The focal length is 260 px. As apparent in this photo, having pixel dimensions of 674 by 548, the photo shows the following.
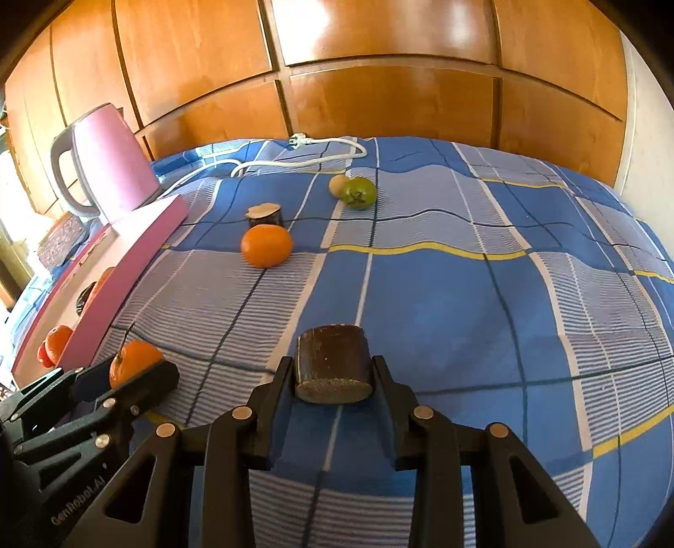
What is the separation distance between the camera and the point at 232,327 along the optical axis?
0.156 m

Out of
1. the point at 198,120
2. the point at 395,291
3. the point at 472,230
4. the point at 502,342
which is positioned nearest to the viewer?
the point at 502,342

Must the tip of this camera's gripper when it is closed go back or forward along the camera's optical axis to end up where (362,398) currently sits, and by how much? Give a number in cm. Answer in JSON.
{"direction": "back", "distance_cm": 2.3}

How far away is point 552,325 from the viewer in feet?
0.385

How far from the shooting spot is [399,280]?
0.543ft

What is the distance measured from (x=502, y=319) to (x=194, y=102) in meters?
0.616

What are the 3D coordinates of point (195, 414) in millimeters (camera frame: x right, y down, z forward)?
(-74, 65, 115)

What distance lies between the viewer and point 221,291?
18.2 cm

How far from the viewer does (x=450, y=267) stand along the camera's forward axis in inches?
6.57

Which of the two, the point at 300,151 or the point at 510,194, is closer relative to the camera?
the point at 510,194

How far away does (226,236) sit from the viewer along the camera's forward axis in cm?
23.8

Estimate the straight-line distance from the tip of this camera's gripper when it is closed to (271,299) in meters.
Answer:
0.066

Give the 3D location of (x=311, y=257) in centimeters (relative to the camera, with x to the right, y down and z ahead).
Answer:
(-1.5, -2.7, 19.6)

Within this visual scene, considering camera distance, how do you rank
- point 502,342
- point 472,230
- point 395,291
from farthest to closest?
point 472,230, point 395,291, point 502,342

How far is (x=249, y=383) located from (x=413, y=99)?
1.542 feet

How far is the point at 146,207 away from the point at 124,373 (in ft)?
0.942

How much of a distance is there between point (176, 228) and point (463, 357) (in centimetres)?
32.1

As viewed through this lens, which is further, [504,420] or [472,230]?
[472,230]

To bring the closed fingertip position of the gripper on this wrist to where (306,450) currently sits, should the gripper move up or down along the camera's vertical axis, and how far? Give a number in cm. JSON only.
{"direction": "down", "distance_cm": 3.2}

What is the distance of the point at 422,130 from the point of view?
0.374 m

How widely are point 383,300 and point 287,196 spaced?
18.2 cm

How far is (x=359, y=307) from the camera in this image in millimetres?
155

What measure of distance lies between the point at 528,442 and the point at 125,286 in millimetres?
319

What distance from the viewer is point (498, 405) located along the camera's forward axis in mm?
97

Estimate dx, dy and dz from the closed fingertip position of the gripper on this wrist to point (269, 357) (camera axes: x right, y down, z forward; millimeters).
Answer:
(-35, -1, 8)

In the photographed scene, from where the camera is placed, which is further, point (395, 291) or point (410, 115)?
point (410, 115)

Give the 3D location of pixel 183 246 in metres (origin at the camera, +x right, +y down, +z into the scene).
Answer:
(-0.157, -0.050, 0.239)
